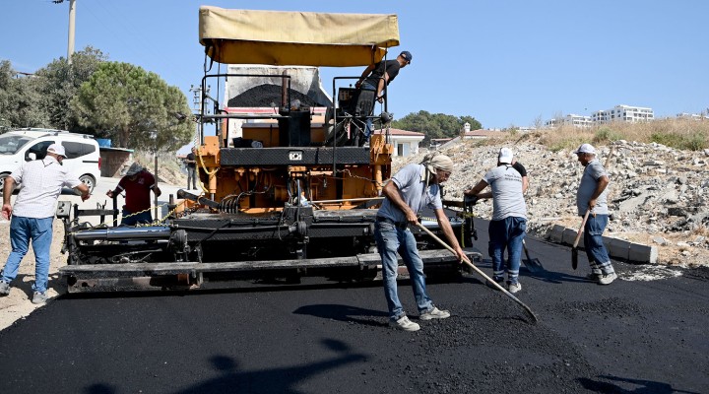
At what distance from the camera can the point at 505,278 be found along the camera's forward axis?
7066mm

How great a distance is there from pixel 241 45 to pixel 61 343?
14.6 feet

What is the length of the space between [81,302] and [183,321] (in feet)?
4.73

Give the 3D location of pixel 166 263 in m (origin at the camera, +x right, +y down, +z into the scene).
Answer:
(-1.93, 0.68, 6.07)

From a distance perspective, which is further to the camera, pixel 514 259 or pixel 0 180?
pixel 0 180

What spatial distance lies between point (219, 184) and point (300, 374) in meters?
3.85

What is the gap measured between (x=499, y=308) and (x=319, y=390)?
2.47 meters

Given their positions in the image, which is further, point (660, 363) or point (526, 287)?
point (526, 287)

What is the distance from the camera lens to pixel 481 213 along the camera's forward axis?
16.9 meters

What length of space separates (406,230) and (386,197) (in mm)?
355

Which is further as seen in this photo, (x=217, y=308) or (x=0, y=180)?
(x=0, y=180)

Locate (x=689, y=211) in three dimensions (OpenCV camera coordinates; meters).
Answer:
(5.94, 0.25, 10.48)

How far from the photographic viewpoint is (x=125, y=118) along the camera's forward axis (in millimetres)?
30734

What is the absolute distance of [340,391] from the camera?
11.9 feet

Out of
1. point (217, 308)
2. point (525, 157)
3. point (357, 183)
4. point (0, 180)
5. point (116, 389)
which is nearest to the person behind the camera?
point (116, 389)

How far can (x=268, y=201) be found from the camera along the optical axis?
24.6ft

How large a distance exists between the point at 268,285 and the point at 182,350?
2172mm

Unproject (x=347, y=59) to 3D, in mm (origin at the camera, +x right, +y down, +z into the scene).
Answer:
(-103, -1909, 8219)

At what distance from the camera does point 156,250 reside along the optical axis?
6352 mm

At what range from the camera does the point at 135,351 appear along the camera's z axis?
14.5 feet

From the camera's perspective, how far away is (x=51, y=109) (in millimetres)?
29922

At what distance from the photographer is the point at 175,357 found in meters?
4.27

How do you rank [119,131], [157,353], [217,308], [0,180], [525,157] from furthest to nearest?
[119,131] > [525,157] > [0,180] > [217,308] > [157,353]
